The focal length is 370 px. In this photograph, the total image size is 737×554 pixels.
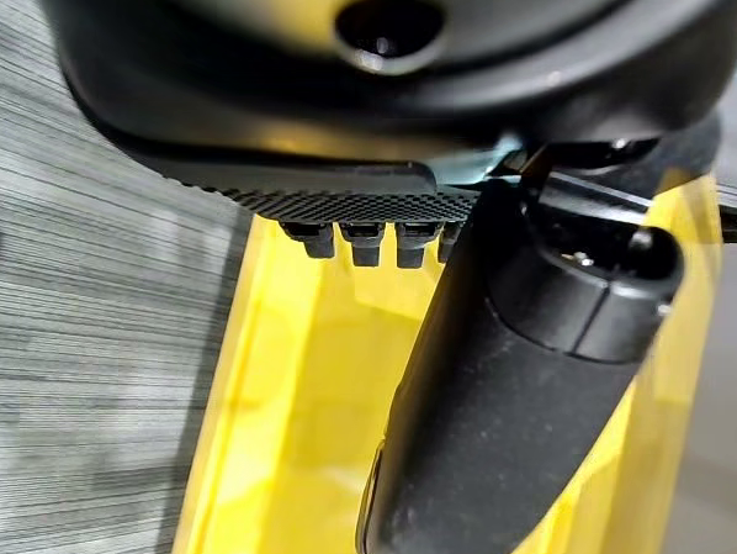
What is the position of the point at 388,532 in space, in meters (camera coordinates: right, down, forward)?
(0.005, 0.062, 0.086)

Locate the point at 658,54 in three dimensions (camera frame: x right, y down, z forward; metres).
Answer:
(0.032, -0.024, 0.039)

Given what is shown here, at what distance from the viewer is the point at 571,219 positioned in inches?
2.35

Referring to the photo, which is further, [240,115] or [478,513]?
[478,513]

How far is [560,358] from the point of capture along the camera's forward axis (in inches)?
2.37

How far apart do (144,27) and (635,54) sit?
0.178 ft

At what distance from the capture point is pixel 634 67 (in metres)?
0.040

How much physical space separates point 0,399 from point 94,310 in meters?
0.145

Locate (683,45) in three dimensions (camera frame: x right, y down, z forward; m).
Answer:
(0.033, -0.025, 0.037)

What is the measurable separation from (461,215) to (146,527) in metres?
0.715

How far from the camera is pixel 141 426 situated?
22.04 inches

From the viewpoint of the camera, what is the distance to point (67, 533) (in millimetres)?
513

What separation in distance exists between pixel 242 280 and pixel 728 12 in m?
0.497

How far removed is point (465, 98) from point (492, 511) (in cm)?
8.0

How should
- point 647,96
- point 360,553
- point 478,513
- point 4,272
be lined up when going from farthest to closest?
point 4,272, point 360,553, point 478,513, point 647,96

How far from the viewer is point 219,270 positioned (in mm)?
613

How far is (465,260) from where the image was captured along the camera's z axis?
0.218 ft

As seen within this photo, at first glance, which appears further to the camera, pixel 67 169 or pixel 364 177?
pixel 67 169

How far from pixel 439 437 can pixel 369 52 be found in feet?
0.218

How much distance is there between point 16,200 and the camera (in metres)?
0.481

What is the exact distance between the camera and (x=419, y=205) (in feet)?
0.274

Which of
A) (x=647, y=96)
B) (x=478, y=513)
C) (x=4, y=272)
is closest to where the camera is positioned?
(x=647, y=96)

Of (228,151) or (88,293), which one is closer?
(228,151)
